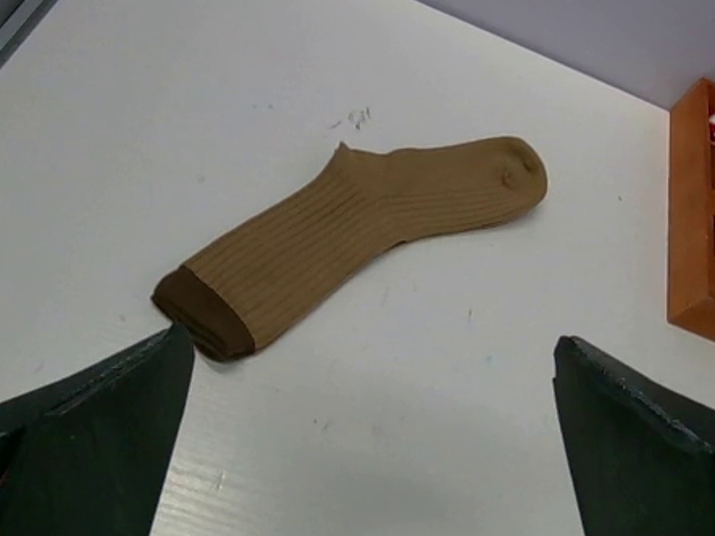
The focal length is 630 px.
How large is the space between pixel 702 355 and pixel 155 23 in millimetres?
516

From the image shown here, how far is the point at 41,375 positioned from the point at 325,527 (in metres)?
0.184

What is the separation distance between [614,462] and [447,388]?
32.5 centimetres

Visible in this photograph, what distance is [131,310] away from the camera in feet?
1.309

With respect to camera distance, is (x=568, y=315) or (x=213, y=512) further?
(x=568, y=315)

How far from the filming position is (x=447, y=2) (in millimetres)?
607

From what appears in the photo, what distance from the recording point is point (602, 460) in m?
0.111

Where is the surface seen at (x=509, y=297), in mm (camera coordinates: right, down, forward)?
(116, 23, 474)

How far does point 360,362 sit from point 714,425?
0.338 metres

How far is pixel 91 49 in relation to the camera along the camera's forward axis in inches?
19.10

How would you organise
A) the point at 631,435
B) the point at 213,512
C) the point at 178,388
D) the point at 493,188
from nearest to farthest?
the point at 631,435, the point at 178,388, the point at 213,512, the point at 493,188

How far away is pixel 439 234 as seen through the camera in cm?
48.5

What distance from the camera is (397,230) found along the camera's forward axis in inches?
18.35

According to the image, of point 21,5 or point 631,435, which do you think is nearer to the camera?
point 631,435

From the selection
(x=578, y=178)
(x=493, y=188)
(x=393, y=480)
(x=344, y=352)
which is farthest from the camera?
(x=578, y=178)

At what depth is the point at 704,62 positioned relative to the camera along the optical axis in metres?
0.585

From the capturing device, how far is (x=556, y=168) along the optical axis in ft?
1.811

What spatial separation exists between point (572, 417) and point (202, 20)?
49.2 centimetres

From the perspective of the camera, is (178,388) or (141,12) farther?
(141,12)

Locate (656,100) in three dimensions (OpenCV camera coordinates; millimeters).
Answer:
(310, -173, 635)

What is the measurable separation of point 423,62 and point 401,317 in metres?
0.258

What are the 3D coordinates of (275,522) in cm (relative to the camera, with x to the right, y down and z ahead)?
(-4.7, 14.5, 36.1)

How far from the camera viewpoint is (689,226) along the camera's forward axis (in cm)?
52.5
